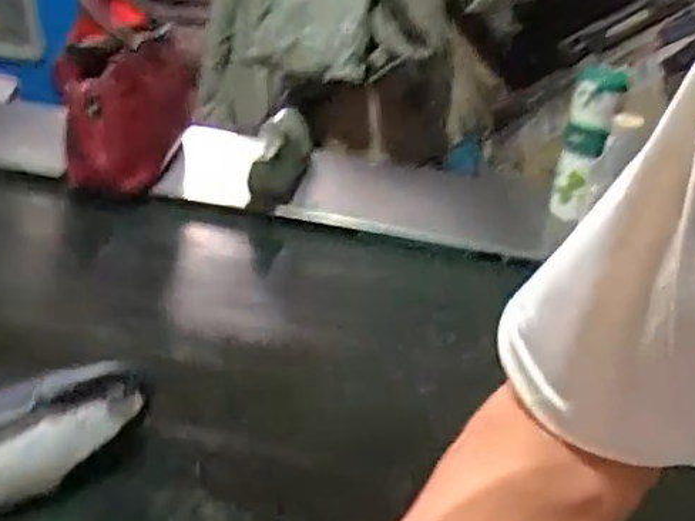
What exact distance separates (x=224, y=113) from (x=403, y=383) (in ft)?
3.796

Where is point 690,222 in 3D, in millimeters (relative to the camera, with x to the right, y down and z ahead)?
(127, -14, 302)

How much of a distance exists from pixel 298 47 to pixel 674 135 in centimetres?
129.9

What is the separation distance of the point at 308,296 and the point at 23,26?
1.857m

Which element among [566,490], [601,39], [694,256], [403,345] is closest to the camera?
[694,256]

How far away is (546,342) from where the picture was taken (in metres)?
0.407

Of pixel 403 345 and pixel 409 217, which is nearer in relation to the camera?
pixel 403 345

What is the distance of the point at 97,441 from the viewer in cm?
74.7

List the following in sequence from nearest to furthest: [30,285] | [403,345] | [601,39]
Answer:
[403,345], [30,285], [601,39]

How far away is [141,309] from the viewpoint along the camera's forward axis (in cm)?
115.7

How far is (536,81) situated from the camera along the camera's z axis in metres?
1.565

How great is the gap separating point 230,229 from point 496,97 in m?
0.696

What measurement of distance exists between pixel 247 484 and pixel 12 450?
224mm

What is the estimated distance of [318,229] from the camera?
1150 mm

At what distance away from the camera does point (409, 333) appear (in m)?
0.993

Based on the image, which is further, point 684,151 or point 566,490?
point 566,490

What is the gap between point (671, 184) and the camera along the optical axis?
1.122 feet

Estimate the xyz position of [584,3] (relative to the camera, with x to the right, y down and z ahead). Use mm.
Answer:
(431, -468, 1477)

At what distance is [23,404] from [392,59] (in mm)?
1020

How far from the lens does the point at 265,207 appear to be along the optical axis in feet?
3.837

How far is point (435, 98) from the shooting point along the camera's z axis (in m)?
1.611

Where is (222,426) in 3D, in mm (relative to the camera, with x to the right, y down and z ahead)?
(-130, 173, 839)

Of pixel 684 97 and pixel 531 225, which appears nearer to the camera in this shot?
pixel 684 97
